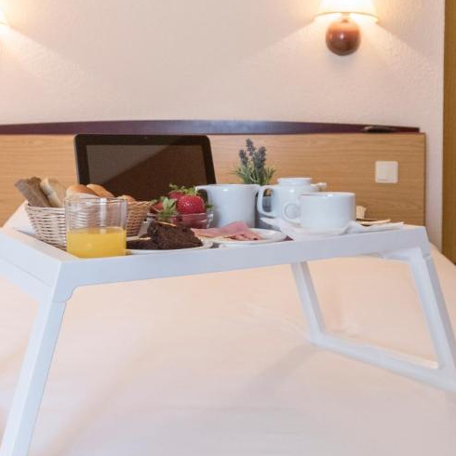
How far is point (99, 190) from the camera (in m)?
0.956
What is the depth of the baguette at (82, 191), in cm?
92.4
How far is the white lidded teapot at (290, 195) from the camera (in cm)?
101.3
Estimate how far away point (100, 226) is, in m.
0.754
